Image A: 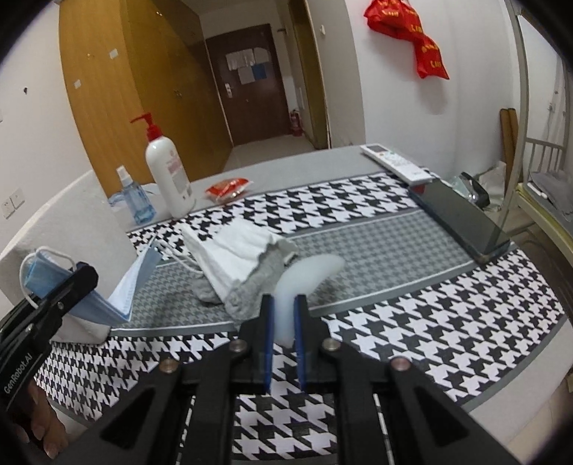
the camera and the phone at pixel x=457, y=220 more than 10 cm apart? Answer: yes
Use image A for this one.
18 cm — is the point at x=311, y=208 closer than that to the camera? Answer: no
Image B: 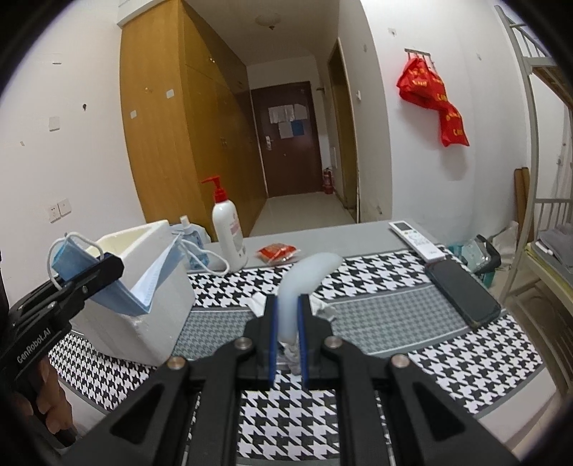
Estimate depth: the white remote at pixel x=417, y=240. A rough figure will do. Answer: The white remote at pixel x=417, y=240 sits about 41 cm away.
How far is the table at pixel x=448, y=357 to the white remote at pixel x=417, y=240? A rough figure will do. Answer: Close to 28 cm.
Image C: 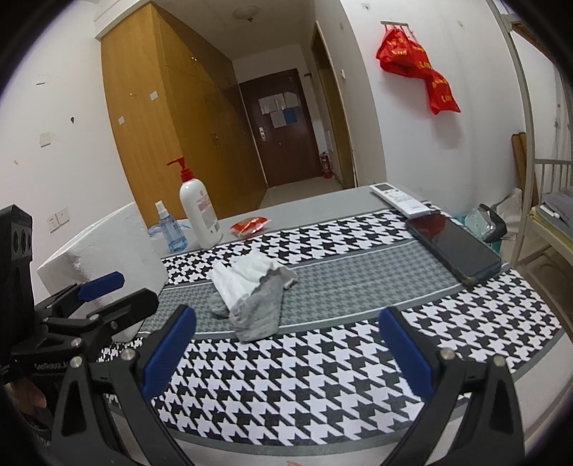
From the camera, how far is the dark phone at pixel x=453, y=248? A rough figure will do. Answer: Around 23 cm.
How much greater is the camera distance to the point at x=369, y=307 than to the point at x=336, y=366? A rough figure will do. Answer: Depth difference is 5 cm.
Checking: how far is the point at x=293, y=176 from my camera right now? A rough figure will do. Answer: 382 cm from the camera.
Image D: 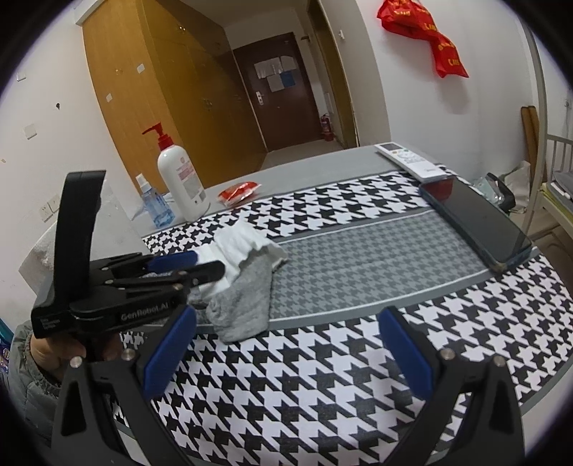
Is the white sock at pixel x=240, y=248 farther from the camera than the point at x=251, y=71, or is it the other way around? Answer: That would be the point at x=251, y=71.
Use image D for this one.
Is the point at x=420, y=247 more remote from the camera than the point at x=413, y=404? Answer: yes
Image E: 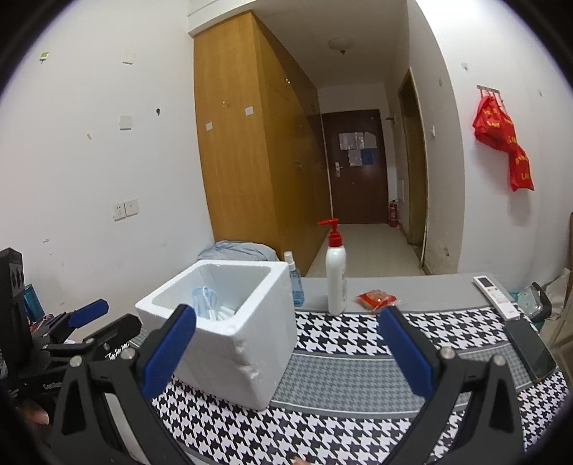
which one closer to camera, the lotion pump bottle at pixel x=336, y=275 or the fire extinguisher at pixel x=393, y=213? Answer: Looks like the lotion pump bottle.
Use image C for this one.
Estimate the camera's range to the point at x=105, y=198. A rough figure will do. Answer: Somewhere near 113 cm.
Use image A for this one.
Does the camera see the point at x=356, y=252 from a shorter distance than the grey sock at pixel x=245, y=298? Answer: no
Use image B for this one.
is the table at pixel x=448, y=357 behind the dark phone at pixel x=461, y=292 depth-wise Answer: no
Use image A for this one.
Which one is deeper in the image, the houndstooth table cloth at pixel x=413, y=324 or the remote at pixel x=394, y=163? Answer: That would be the remote.
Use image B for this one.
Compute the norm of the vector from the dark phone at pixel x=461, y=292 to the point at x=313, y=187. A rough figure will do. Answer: Looks like 376 cm.
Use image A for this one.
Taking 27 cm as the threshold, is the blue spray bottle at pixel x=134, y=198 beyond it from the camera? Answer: yes
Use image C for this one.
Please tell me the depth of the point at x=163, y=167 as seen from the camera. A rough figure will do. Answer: Estimated at 133 cm.
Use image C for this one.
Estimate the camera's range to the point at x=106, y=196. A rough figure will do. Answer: I'd estimate 114 cm.
